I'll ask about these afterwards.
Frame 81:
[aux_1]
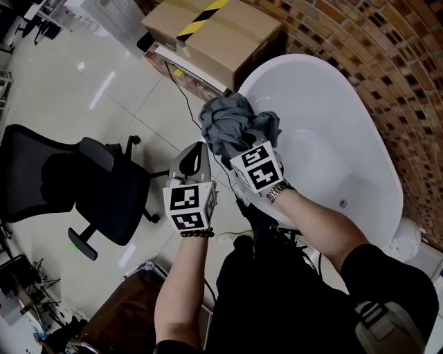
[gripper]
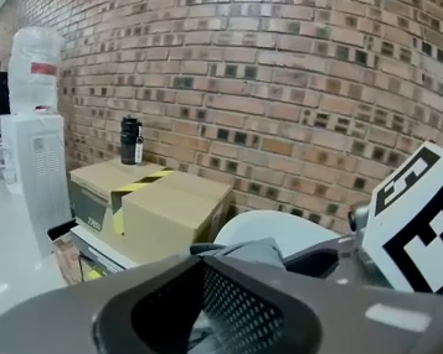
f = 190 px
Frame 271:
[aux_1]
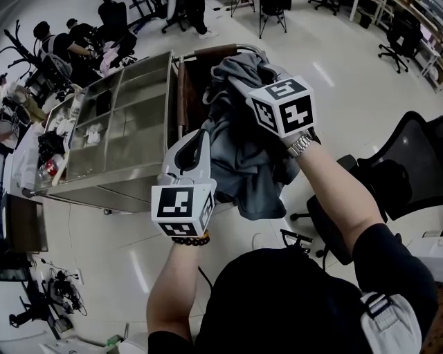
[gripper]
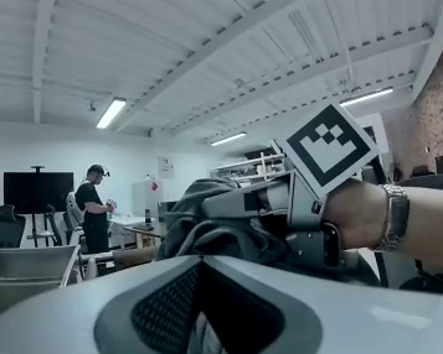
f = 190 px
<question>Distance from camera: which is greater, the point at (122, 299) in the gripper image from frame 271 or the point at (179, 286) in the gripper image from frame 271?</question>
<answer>The point at (179, 286) in the gripper image from frame 271.</answer>
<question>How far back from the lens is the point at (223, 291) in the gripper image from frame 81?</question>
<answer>3.4 in.</answer>
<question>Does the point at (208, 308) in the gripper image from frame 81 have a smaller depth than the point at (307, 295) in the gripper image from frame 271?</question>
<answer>No.</answer>
